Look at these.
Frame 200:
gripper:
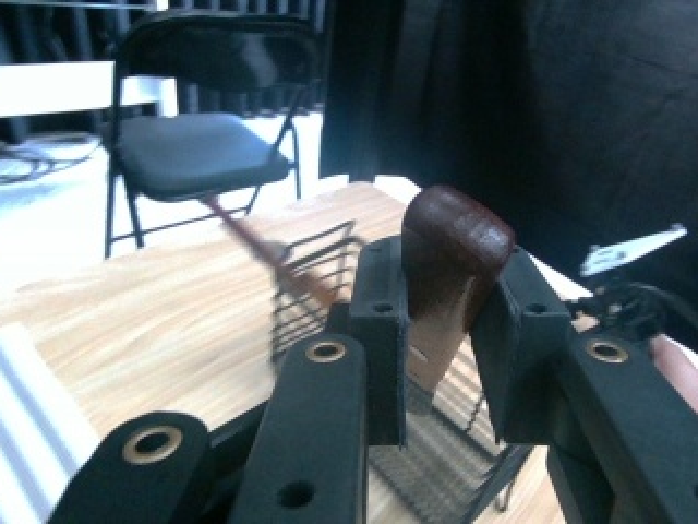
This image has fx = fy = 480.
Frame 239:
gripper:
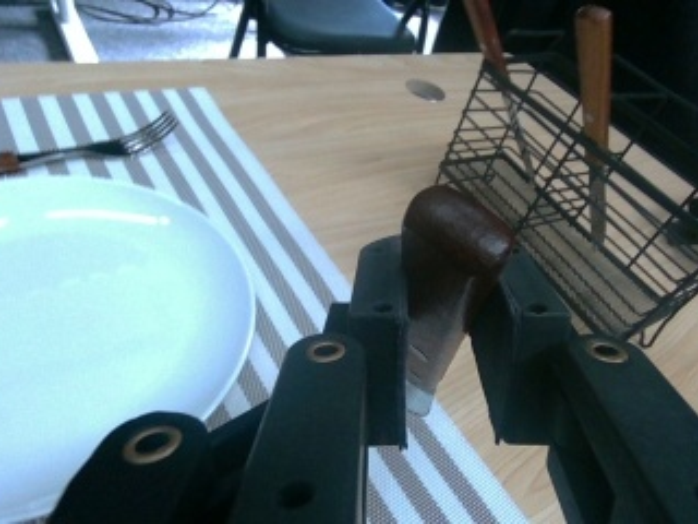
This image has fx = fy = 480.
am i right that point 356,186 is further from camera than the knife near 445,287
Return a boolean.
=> true
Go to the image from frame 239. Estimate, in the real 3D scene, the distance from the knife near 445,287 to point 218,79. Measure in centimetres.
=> Around 44.2 cm, point to point.
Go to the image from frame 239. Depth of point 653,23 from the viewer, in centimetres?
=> The depth is 119.5 cm.
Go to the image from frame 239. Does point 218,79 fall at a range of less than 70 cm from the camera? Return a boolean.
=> true
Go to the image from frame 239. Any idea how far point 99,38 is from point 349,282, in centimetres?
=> Best guess: 171.6 cm.
